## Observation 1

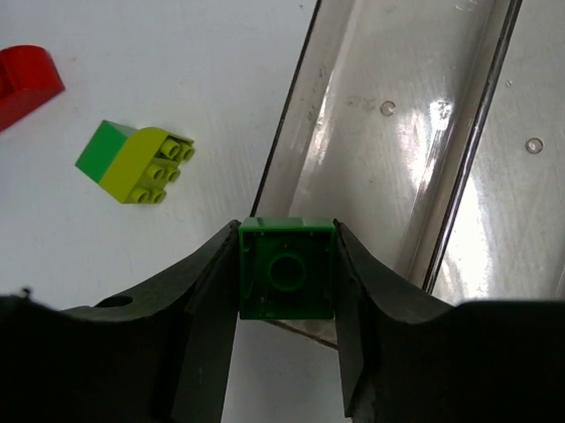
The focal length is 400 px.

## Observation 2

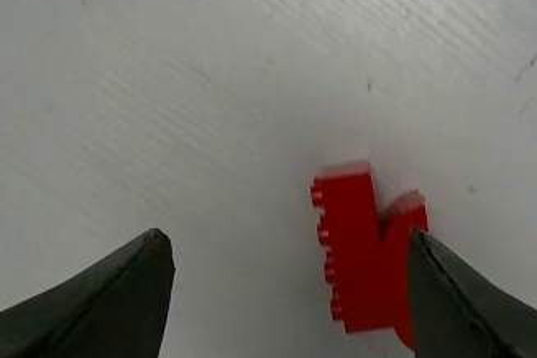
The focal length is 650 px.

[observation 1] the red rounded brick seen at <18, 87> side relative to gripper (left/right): Left
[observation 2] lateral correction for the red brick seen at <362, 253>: Right
